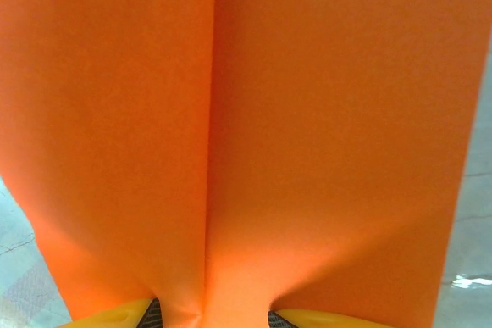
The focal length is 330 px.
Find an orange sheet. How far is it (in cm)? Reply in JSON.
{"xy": [321, 158], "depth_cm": 6.3}
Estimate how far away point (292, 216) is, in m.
0.07
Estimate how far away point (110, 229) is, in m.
0.08
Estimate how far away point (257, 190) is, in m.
0.07
